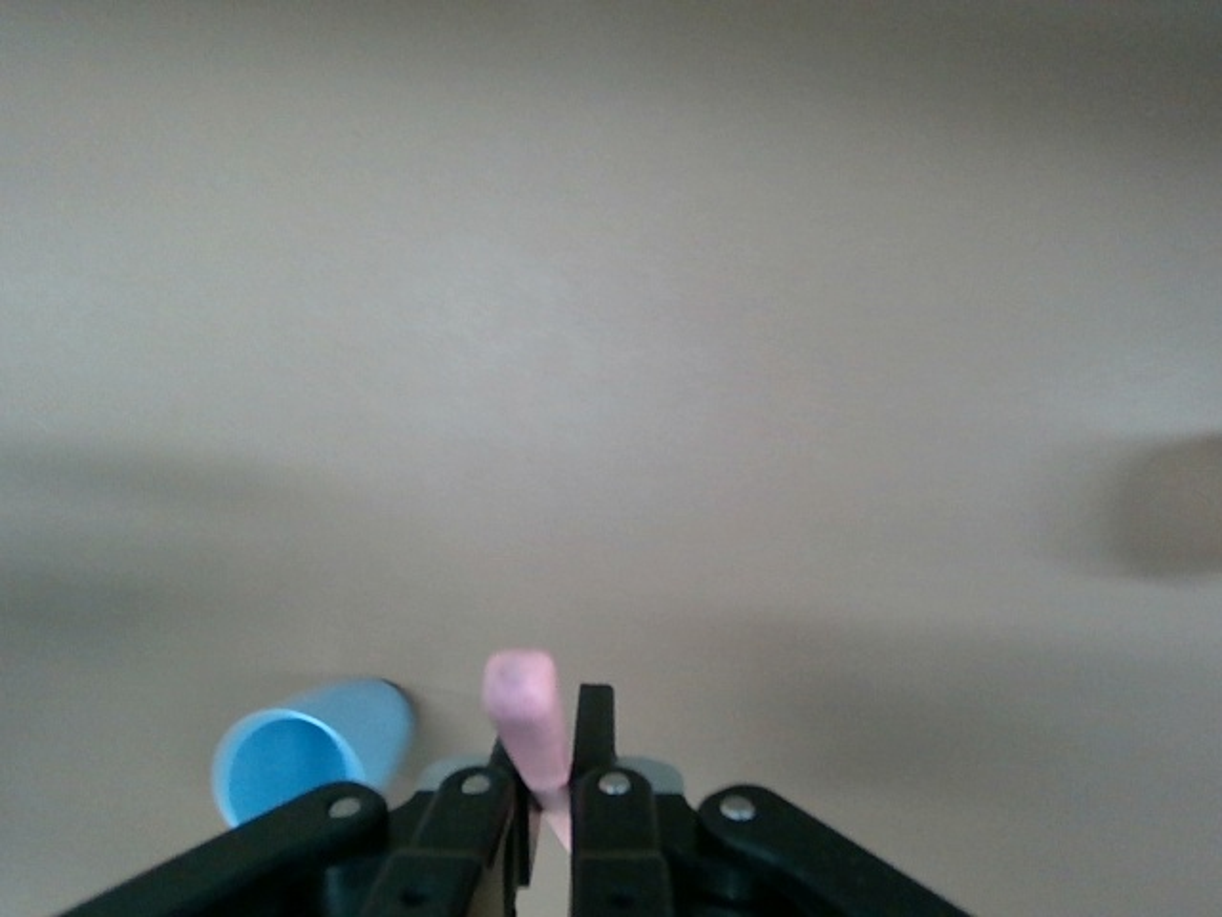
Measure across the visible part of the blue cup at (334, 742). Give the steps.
Real span ≈ 11.5 cm
Opposite edges: (212, 771), (413, 724)
Span in the image = √((413 − 212)² + (771 − 724)²) = 206 px
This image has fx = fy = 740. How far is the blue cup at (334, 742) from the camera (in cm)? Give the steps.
Distance from the camera = focal length × real span / span in the image = 740 × 11.5 / 206 = 41.3 cm
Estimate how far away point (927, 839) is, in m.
0.453
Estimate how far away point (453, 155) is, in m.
0.481
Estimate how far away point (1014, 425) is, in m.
0.447
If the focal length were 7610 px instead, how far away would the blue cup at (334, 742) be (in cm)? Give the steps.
Distance from the camera = focal length × real span / span in the image = 7610 × 11.5 / 206 = 424.8 cm
